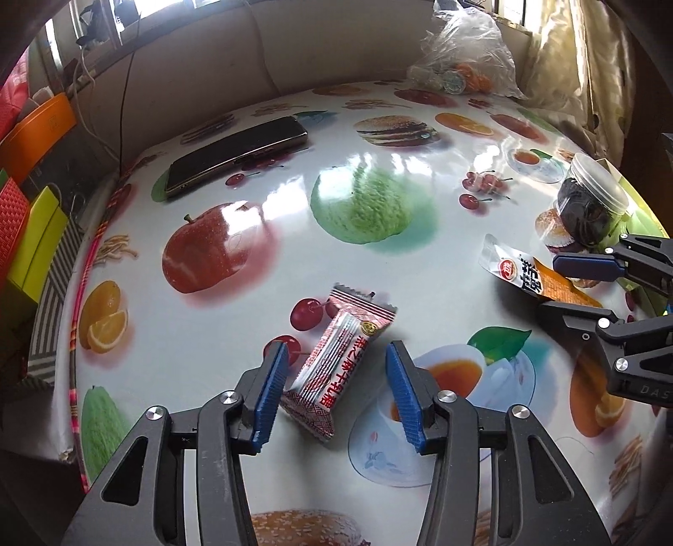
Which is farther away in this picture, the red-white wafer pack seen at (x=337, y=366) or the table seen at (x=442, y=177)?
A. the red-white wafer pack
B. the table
B
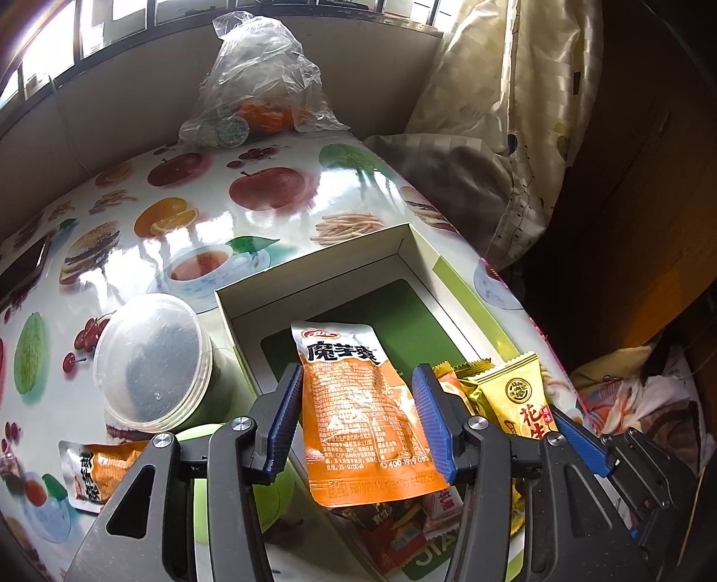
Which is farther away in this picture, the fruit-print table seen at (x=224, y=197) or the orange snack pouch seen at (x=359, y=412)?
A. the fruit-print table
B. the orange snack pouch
A
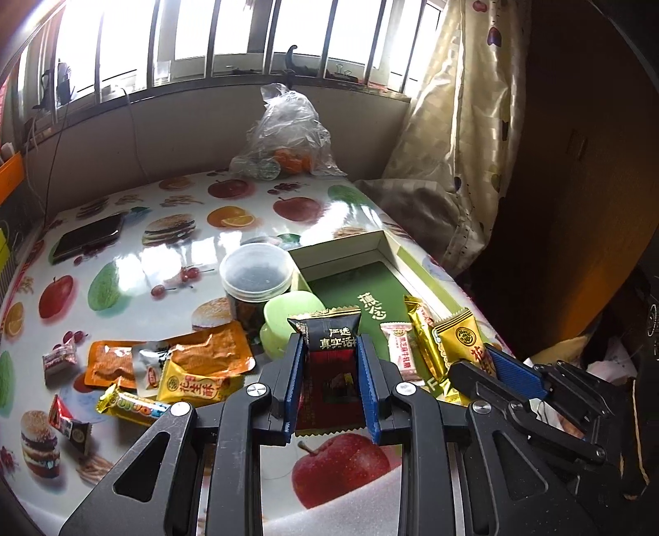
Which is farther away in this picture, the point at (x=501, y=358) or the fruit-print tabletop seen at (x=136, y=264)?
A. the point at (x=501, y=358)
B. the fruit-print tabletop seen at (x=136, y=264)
B
